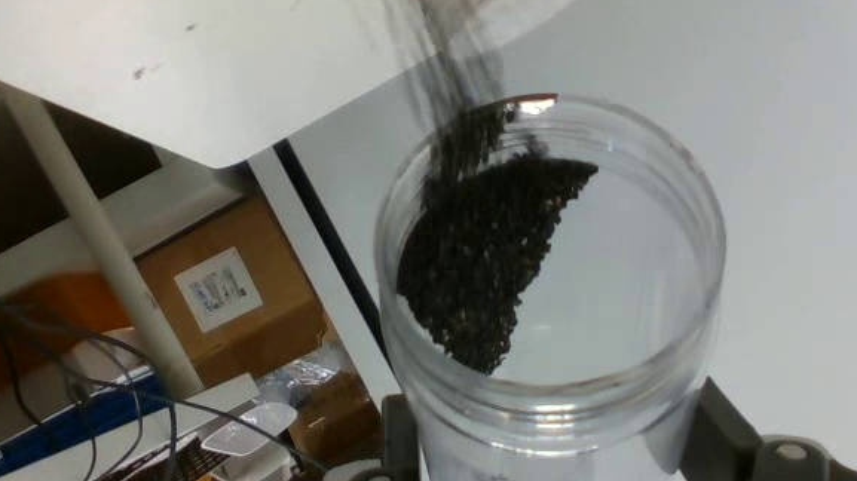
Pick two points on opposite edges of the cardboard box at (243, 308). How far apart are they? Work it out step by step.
Real size: about 24.0 cm
Endpoints: (197, 226), (276, 367)
Size in pixels = sqrt((276 - 197)^2 + (367 - 226)^2) = 162 px
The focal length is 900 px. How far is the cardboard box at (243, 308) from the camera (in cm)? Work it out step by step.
Depth = focal length * real size / size in pixels = 900 * 24.0 / 162 = 133.3 cm
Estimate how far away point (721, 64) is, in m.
0.950
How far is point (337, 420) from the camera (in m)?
1.823
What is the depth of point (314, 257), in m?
1.144
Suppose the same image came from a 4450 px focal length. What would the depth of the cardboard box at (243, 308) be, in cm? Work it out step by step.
Depth = focal length * real size / size in pixels = 4450 * 24.0 / 162 = 659.3 cm
